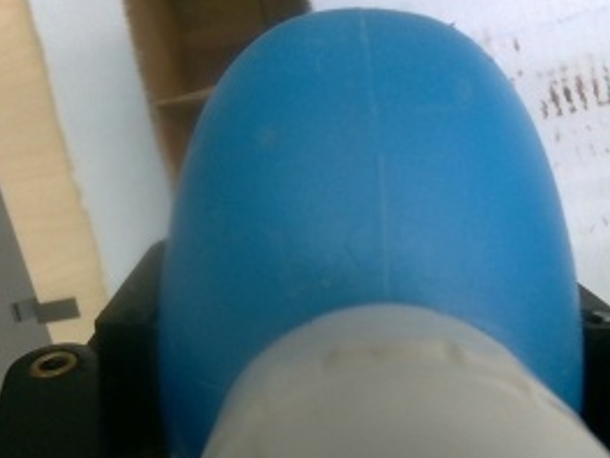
> What's the camera's distance to pixel (551,98)?
Approximately 438 millimetres
> What's the camera's distance to pixel (583,31)?
Approximately 429 millimetres
> What's the camera's distance to pixel (442,8)?
Approximately 425 millimetres
> What's the camera's distance to pixel (548,100)?
Approximately 438 millimetres
> What's the camera's distance to pixel (31,89)?
Approximately 454 millimetres
> What's the camera's distance to pixel (333,297)?
Approximately 71 millimetres
> 1000 millimetres — is pixel (121,170) closer than that to the camera? (yes/no)
Yes
> Next, the distance between pixel (31,89) and pixel (442,8).
Approximately 374 millimetres
